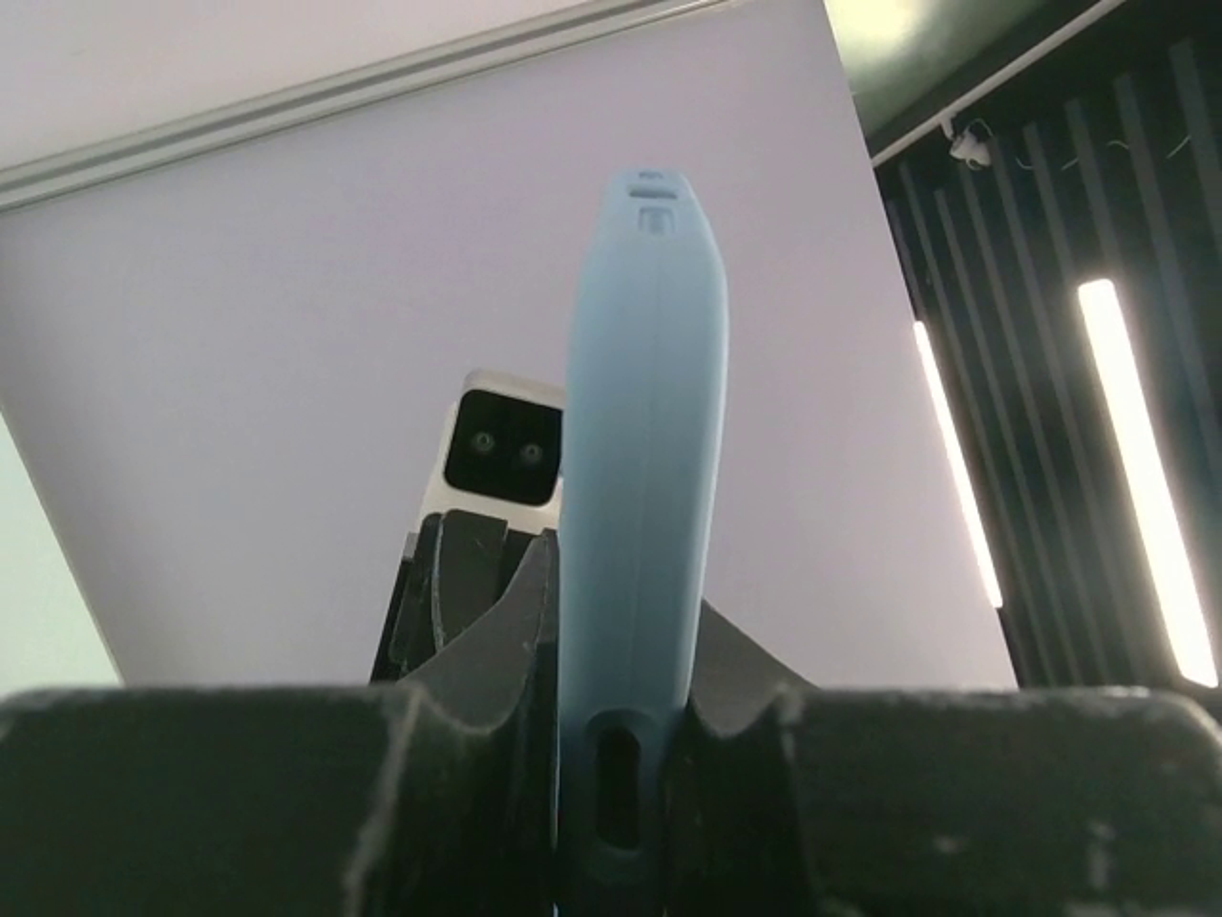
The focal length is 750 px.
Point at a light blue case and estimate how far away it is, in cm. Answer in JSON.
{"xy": [646, 348], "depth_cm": 6.7}
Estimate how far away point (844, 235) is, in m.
0.87
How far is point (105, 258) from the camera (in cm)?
75.1
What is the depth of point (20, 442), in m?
0.74
